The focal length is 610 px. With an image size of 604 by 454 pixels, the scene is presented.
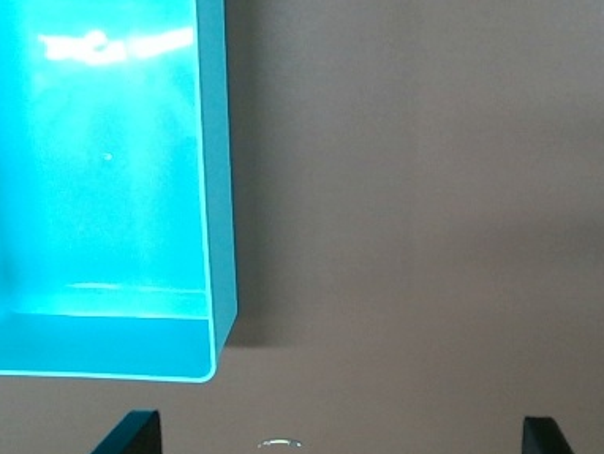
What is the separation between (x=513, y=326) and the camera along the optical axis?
0.550 metres

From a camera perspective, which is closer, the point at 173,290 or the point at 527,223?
the point at 527,223

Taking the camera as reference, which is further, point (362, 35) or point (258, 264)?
point (258, 264)

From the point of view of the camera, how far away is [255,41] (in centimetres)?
52.5

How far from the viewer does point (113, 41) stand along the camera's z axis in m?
0.545

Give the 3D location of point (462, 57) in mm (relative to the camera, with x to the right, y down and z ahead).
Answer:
(135, -142, 499)

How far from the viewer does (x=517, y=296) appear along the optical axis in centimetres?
54.2

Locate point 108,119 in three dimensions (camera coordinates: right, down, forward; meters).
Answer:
(-0.168, -0.095, 0.563)

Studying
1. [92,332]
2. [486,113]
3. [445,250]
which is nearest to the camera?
[486,113]

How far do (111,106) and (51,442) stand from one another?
1.148 feet

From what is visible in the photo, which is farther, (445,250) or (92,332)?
(92,332)

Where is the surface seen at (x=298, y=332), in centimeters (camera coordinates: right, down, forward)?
(-0.2, 10.0, 58.6)

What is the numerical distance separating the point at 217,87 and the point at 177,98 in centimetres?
5.7

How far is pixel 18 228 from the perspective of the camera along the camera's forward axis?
605 mm

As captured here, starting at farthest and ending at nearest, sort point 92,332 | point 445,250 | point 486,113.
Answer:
point 92,332
point 445,250
point 486,113

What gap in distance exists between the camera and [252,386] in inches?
23.93

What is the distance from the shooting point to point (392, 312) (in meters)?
0.565

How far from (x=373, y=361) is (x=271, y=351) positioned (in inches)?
3.88

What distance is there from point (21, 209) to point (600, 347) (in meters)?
0.551

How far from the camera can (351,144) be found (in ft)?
1.747

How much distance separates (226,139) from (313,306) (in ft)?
0.560

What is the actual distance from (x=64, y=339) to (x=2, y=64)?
246mm

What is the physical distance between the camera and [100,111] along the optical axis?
0.563 m
